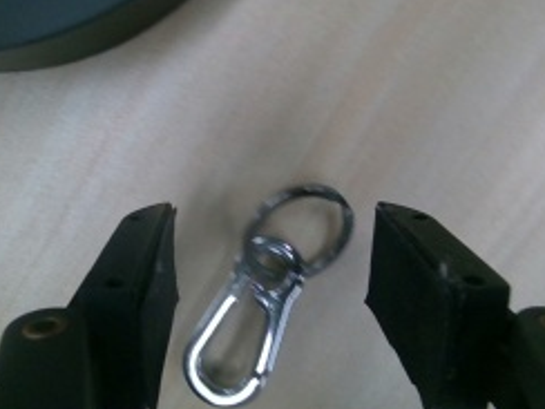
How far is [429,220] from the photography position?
0.312 ft

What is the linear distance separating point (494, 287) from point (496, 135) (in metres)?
0.078

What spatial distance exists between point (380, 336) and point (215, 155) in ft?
0.229

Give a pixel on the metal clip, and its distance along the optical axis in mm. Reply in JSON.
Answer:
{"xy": [246, 334], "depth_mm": 136}

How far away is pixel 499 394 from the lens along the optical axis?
73mm

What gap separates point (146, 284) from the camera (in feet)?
0.241

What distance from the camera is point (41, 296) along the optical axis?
12.7 centimetres

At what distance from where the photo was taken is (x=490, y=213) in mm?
140

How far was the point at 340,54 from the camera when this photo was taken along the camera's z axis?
0.129 metres

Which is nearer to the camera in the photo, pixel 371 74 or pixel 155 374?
pixel 155 374

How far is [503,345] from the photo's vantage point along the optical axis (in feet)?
0.238

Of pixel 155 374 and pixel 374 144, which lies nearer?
pixel 155 374

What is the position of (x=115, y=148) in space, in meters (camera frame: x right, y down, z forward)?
(-0.041, -0.015, 0.124)

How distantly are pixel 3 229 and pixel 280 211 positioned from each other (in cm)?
7.4

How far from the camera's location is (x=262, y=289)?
0.135 meters

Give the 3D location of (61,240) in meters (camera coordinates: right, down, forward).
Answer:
(-0.057, 0.010, 0.125)

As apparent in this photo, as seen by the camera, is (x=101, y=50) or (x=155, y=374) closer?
(x=155, y=374)
